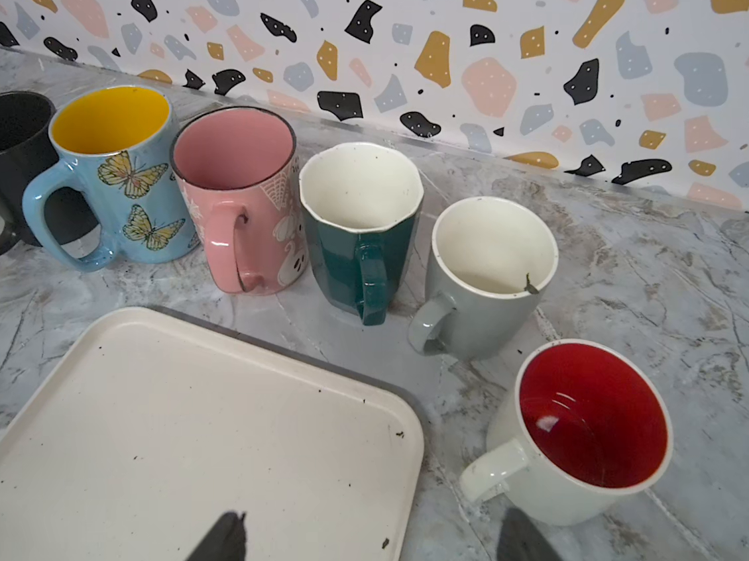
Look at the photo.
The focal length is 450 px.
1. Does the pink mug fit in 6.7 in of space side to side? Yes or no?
Yes
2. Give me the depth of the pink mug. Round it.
14 in
